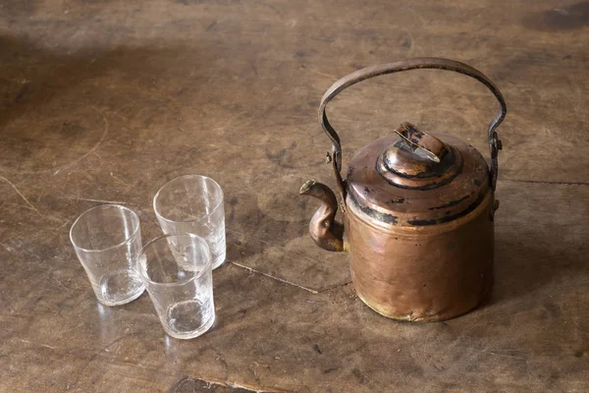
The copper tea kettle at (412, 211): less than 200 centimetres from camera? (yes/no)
Yes.
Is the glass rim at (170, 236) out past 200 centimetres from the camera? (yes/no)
No.
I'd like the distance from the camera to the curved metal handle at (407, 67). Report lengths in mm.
1054 millimetres.
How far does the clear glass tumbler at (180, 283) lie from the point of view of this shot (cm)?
113.2 centimetres.
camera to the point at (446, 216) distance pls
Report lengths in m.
1.086 metres.
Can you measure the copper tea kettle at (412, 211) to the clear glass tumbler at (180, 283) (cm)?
22.4 centimetres.
